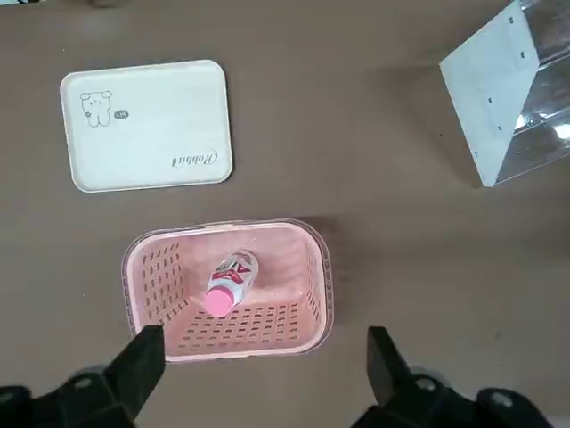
How long is the basket in reality? No need to be exact. Reply in plain English. Answer: The physical length of the basket comes to roughly 30 cm.
Planning a pinch grasp: is the basket narrower than the 30 cm finger gap? Return a boolean. Answer: True
